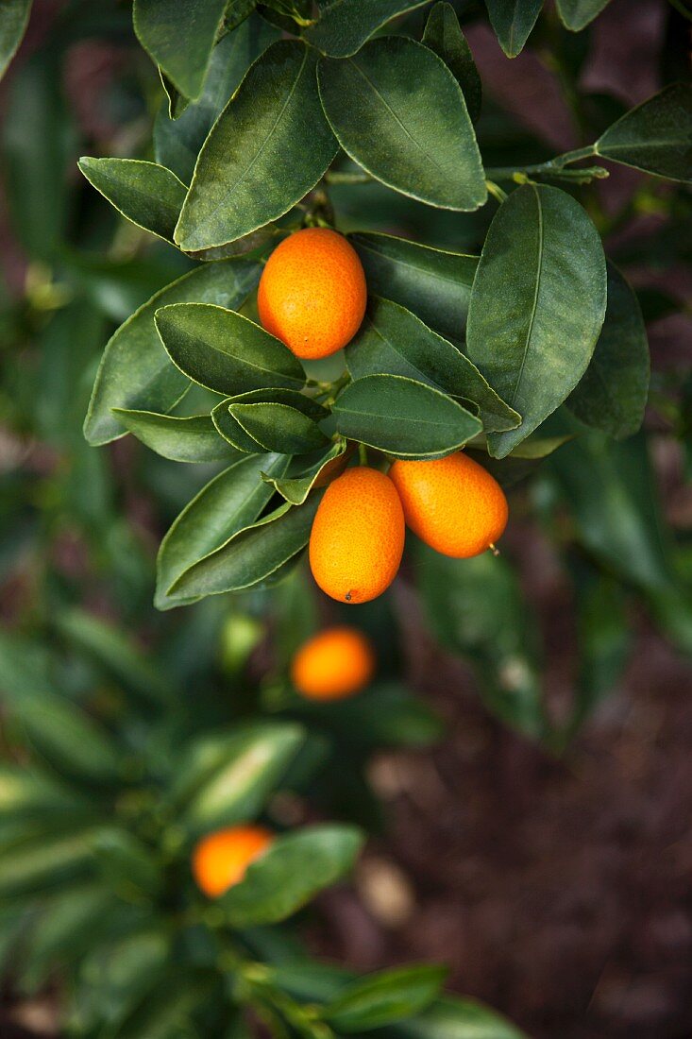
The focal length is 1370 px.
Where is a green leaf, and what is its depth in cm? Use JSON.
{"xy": [535, 305], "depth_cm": 40.1}
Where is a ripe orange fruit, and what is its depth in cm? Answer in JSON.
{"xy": [358, 536], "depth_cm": 38.1}
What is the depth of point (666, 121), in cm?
41.8
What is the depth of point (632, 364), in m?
0.436
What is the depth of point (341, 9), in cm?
40.0
